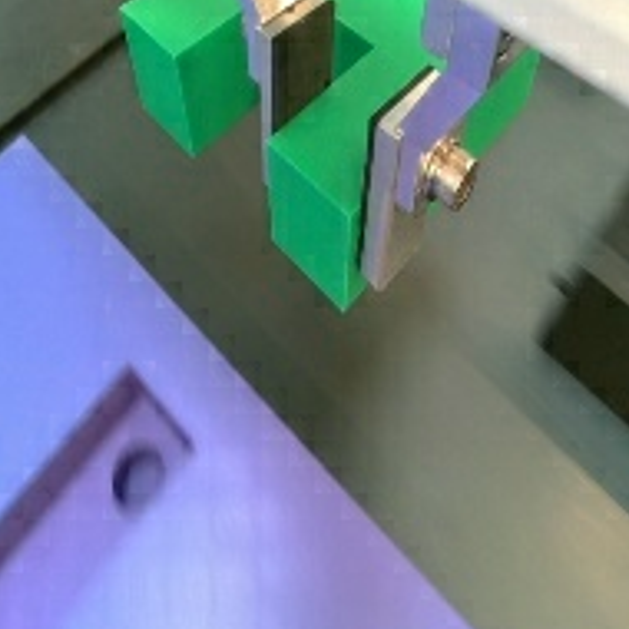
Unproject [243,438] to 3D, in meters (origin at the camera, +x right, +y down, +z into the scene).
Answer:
(-0.023, 0.031, 0.170)

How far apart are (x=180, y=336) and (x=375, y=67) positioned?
95 mm

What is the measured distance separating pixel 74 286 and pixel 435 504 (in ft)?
0.52

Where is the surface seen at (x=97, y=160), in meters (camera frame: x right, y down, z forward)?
(-0.121, -0.064, 0.285)

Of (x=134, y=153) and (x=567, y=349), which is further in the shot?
(x=134, y=153)

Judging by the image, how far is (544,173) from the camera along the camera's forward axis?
0.959 ft

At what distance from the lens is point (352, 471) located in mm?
223

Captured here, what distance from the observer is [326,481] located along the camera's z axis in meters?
0.17

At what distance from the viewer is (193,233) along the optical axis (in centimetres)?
26.8

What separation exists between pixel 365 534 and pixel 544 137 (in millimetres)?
226

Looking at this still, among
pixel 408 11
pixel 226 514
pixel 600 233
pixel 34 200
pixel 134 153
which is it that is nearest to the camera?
pixel 226 514

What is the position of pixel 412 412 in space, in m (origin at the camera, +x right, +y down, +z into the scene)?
(0.044, 0.033, 0.234)

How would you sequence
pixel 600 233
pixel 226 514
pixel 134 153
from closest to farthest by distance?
pixel 226 514
pixel 600 233
pixel 134 153

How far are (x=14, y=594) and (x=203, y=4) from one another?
0.16 meters

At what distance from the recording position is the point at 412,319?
25.3cm

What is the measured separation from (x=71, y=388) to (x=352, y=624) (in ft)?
0.36

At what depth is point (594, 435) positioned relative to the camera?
0.23 metres

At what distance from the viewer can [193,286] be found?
10.07 inches

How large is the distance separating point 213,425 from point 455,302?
0.452 feet

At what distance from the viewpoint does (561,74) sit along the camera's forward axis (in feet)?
1.06

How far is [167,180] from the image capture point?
0.28 m

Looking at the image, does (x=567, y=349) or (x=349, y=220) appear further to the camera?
(x=567, y=349)

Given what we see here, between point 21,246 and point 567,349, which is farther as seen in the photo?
point 567,349
